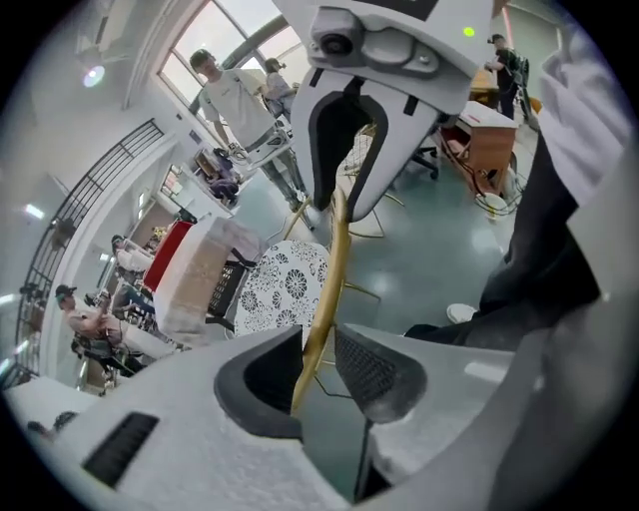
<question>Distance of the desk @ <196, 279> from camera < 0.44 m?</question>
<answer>No.</answer>
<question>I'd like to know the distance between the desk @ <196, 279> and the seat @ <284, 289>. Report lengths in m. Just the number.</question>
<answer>0.449</answer>
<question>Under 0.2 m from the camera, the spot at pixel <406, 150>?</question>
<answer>Yes.</answer>
